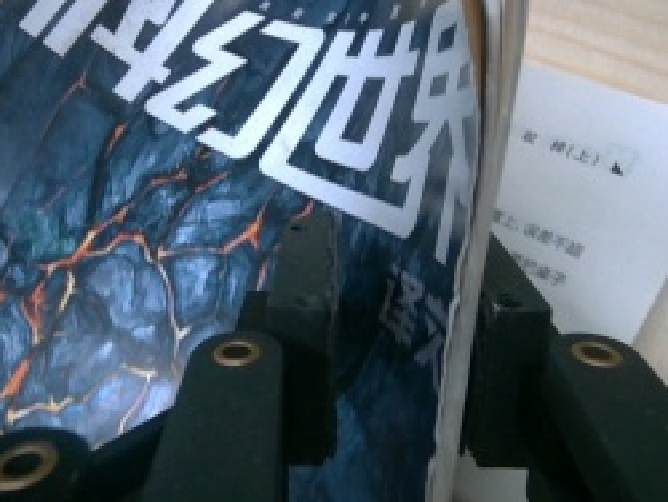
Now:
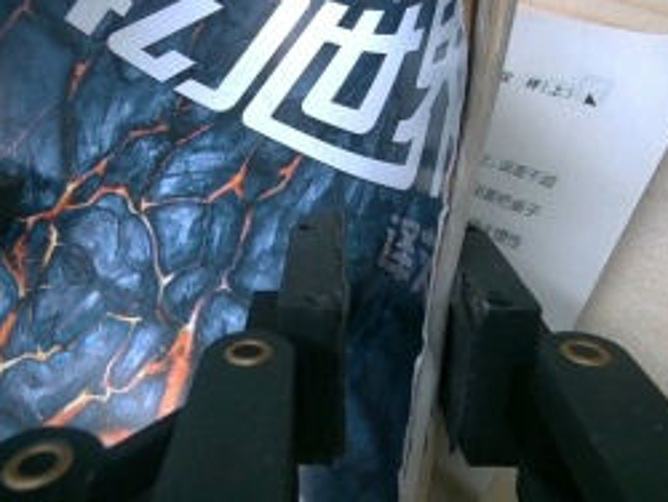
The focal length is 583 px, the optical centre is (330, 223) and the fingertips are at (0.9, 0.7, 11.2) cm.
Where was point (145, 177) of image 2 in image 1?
[162, 225]
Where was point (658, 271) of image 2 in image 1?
out of view
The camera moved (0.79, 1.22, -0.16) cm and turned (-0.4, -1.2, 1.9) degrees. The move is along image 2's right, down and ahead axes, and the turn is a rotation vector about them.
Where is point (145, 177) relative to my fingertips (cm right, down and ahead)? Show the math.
In image 1: (162, 225)
Lens distortion: small
Without the rotation = (162, 225) rotated by (0.4, 1.2, -1.9) degrees = (175, 226)
Disparity in y = 226 - 177 = 49 px
Pixels from centre = 226 - 223 = 3 px
Depth = (focal length · move down - pixels from centre · move ahead) / disparity = (583 · 1.22 - 3 · (-0.16)) / 49 = (711.26 - (-0.48)) / 49 = 711.74 / 49 = 14.5 cm
Right of the camera = (x - centre x) · depth / focal length = (145 - 330) · 14.5 / 583 = -4.6 cm
Down from the camera = (y - centre y) · depth / focal length = (177 - 223) · 14.5 / 583 = -1.1 cm
From the fingertips = (right, down, depth) - fingertips = (-4.6, -1.1, 14.5) - (0.9, 0.7, 11.2) = (-5.5, -1.8, 3.3) cm
Would the fingertips close on that exact spot? no
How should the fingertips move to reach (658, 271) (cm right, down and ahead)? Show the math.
In image 1: out of view, so can't triangulate
Estimated depth ≈ 10.9 cm
Right of the camera = (x - centre x) · depth / focal length = (658 - 330) · 10.9 / 583 = 6.1 cm
Down from the camera = (y - centre y) · depth / focal length = (271 - 223) · 10.9 / 583 = 0.9 cm
From the fingertips = (right, down, depth) - fingertips = (6.1, 0.9, 10.9) - (0.9, 0.7, 11.2) = (5.2, 0.2, -0.3) cm
Would the fingertips close on that exact spot? no
